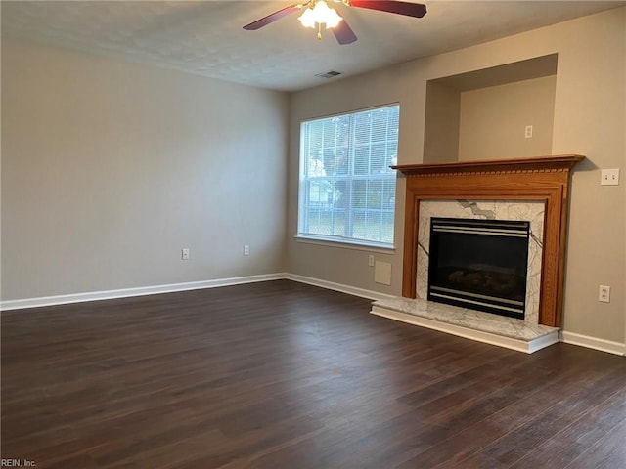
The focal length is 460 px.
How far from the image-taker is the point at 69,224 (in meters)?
4.58

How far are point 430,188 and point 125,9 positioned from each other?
3.06 meters

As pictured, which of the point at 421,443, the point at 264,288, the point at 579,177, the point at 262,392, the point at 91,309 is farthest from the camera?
the point at 264,288

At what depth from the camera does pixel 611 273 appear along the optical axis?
3424 mm

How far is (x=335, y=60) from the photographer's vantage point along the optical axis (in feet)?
15.2

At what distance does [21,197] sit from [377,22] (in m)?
3.58

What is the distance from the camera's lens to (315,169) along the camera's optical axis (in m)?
5.98

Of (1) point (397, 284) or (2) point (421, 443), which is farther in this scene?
(1) point (397, 284)

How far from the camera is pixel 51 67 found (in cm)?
437

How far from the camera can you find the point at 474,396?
2598 millimetres

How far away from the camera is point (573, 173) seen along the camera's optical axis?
3584mm

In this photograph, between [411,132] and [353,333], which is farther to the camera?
[411,132]

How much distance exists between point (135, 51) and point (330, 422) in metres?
3.94

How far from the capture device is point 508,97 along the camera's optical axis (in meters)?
4.46

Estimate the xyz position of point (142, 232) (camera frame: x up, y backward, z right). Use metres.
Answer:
(0.03, -5.05, -1.89)

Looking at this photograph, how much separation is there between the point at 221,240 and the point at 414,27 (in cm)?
330

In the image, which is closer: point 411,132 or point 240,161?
point 411,132

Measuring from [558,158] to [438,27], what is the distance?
55.5 inches

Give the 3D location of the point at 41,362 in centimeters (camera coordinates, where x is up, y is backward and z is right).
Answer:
(-83, -296, -176)

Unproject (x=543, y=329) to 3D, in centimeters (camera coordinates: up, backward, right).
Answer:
(-75, -361, 182)

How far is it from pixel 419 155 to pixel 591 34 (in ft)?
5.64

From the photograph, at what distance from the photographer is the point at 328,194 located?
5801 millimetres

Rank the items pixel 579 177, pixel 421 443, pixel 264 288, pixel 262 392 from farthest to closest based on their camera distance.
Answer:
pixel 264 288, pixel 579 177, pixel 262 392, pixel 421 443
